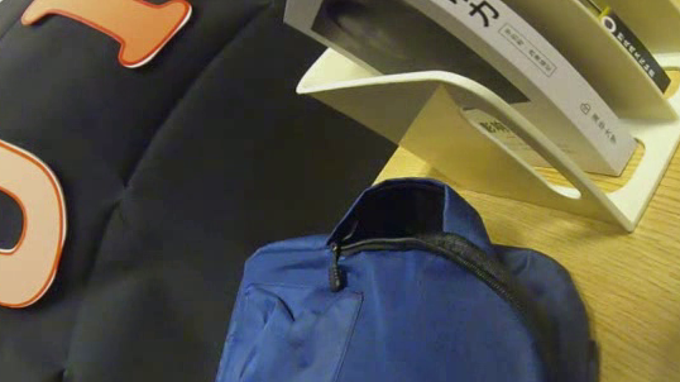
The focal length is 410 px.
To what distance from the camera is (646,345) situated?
0.14 metres

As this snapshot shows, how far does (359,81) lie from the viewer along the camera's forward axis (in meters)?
0.23

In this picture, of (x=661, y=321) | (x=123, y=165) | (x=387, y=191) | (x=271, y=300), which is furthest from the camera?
(x=123, y=165)

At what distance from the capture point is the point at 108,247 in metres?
0.54

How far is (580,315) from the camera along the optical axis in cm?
16.5

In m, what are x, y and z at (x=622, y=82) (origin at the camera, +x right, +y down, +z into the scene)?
(0.162, -0.089, 0.199)

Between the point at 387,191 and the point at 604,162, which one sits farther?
the point at 387,191

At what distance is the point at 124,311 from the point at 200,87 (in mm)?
389

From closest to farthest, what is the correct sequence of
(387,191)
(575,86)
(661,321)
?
(661,321) → (575,86) → (387,191)

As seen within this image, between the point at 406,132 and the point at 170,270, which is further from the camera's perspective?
the point at 170,270

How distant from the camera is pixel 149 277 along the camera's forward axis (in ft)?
1.85

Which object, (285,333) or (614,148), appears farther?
(285,333)

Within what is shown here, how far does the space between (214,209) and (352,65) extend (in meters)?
0.32

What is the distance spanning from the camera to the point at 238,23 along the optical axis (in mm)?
529

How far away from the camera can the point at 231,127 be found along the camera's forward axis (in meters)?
0.57

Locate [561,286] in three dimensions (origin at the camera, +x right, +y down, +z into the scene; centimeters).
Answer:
(11.6, 5.3, 18.3)

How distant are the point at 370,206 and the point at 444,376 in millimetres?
153

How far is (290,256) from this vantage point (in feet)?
1.33

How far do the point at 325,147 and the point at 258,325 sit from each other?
1.077 feet

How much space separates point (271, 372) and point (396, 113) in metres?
0.26

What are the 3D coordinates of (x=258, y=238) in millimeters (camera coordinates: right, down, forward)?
(-126, 76, 611)

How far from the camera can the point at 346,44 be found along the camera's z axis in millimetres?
316

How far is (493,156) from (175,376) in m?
0.64
